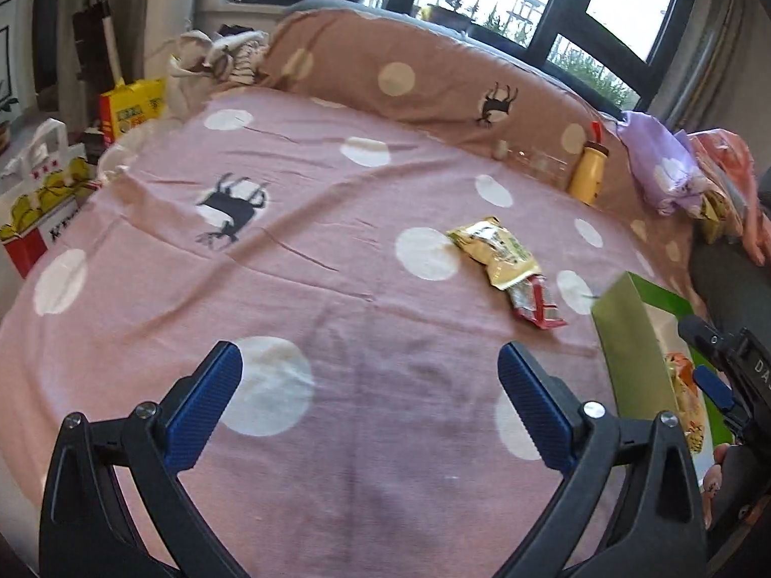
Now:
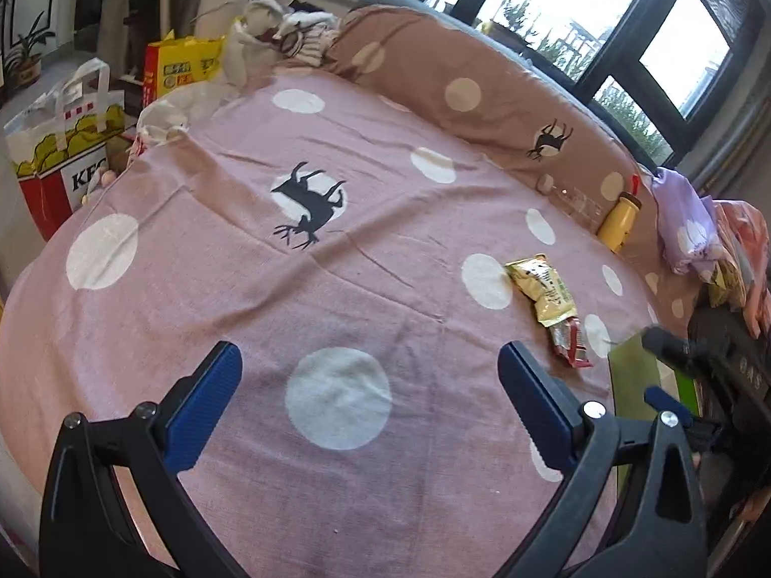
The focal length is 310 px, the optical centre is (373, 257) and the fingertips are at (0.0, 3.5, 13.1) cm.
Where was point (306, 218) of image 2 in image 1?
[228, 224]
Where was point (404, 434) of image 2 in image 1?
[329, 418]
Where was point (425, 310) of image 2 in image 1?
[351, 291]
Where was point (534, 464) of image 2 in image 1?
[504, 445]
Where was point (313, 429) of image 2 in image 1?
[232, 416]
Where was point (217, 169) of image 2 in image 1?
[146, 195]
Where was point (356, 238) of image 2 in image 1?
[274, 233]
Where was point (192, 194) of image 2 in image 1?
[128, 221]
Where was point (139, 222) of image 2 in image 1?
[86, 253]
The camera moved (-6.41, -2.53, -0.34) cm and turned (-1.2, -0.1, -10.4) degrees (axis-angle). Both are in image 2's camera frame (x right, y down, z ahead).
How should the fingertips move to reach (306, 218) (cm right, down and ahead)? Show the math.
Same point in image 1: (228, 224)
Lens distortion: too large to triangulate
Depth ≈ 25.3 cm
Right of the camera = (x − centre x) × depth ÷ focal length = (306 − 373) × 25.3 ÷ 310 = -5.5 cm
Down from the camera = (y − centre y) × depth ÷ focal length = (218 − 257) × 25.3 ÷ 310 = -3.2 cm
Offset = (right, down, depth) − fingertips = (-5.5, -3.2, 25.3) − (0.0, 3.5, 13.1) = (-5.5, -6.7, 12.2) cm
If I closed now, would that point be between the fingertips? no
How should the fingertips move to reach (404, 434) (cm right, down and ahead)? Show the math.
Same point in image 1: (329, 418)
Lens distortion: too large to triangulate
Depth ≈ 17.6 cm
Right of the camera ≈ 2.0 cm
Down from the camera ≈ 11.5 cm
Offset = (right, down, depth) − fingertips = (2.0, 11.5, 17.6) − (0.0, 3.5, 13.1) = (2.0, 8.0, 4.5) cm
If I closed now, would that point be between the fingertips? no
